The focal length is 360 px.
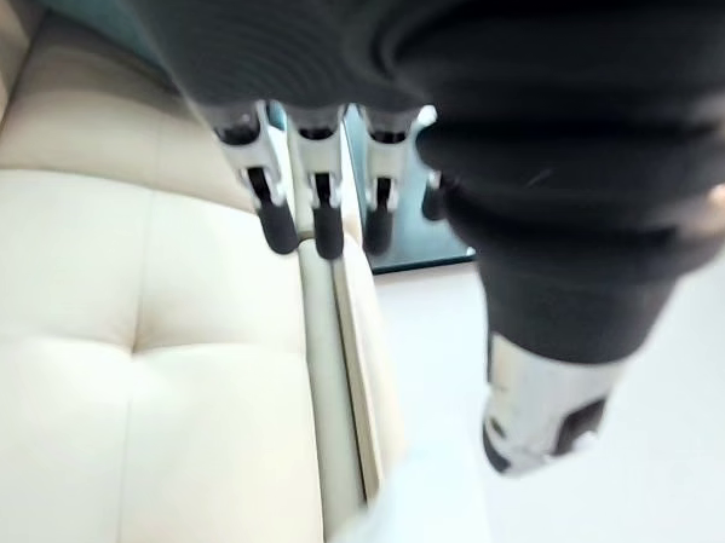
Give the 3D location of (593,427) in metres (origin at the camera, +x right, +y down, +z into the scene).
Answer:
(0.052, 0.036, 0.081)

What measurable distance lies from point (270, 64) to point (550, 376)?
0.081m

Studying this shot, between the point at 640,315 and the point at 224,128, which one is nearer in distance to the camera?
the point at 640,315

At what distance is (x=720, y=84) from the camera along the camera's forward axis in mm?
43

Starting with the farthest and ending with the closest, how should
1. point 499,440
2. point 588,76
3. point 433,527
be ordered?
point 433,527
point 499,440
point 588,76

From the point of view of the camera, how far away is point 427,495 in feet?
0.625

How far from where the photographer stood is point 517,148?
2.13 inches

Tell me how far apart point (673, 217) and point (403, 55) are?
47mm

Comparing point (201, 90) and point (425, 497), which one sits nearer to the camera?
point (201, 90)

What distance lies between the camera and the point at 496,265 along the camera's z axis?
2.65 inches

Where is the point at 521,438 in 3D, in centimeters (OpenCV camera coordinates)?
(3.9, 4.1, 8.9)

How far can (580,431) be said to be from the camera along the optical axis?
3.07 inches

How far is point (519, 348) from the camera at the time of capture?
7.4 cm

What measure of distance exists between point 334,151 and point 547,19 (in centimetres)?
9.5

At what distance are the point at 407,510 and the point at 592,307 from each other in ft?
0.553

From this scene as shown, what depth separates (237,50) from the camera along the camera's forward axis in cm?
6.7

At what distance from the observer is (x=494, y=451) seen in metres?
0.100

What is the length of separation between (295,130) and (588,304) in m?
0.092

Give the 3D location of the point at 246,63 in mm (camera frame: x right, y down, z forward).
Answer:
(-21, -38, 69)

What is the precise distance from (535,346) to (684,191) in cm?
3.5

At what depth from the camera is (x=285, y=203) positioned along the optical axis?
15.1cm

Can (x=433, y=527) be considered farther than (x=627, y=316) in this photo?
Yes

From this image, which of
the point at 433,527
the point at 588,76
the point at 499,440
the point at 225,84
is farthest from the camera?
the point at 433,527
